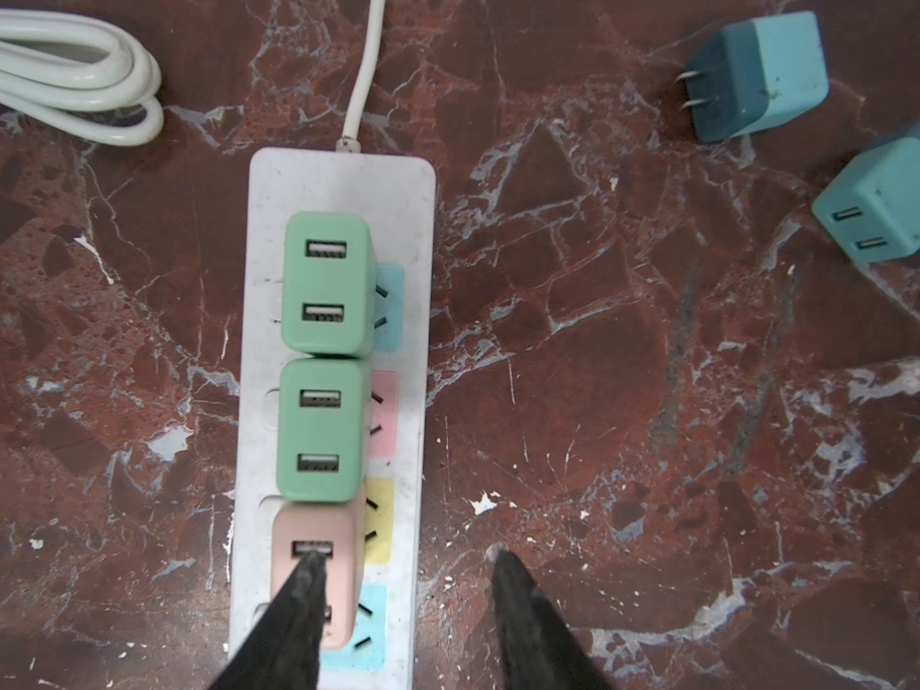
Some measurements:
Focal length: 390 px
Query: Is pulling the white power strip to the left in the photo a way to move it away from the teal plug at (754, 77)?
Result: yes
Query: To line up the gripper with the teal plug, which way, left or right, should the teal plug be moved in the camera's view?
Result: left
